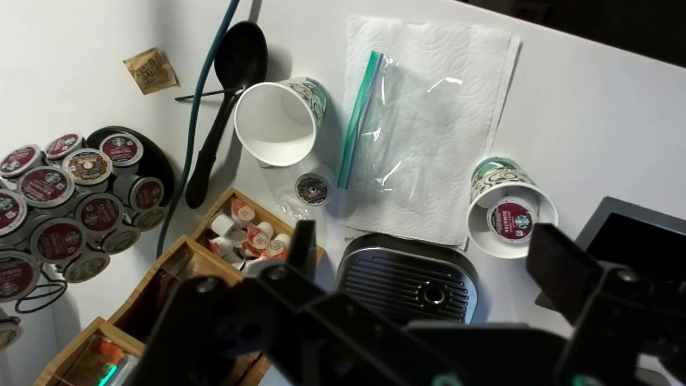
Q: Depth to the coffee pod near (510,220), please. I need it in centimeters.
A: 41.6 centimeters
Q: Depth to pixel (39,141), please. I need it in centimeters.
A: 64.1 centimeters
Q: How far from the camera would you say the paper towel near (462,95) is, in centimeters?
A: 46.7 centimeters
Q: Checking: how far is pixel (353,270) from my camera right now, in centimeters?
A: 57.5 centimeters
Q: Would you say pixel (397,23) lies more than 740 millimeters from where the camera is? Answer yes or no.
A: no
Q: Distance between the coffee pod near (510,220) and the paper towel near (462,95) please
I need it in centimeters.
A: 15.6 centimeters
